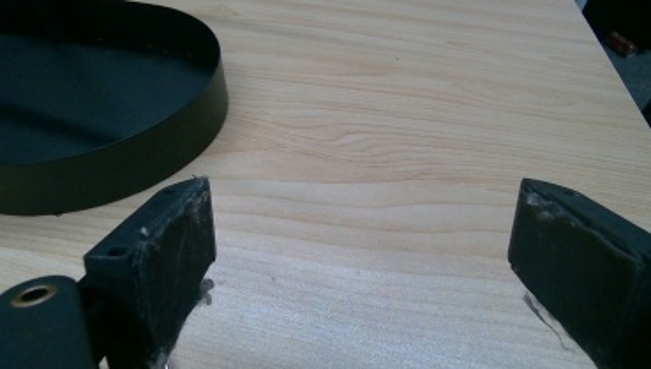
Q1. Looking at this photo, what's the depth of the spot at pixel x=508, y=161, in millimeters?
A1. 203 mm

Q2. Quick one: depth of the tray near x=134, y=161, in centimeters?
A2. 16.6 cm

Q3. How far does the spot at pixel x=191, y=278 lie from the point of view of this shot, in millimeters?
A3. 84 mm

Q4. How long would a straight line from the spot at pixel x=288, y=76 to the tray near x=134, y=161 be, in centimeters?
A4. 12.2 cm

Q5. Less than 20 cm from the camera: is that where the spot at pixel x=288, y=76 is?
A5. nope

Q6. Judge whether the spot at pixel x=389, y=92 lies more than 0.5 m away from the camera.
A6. nope

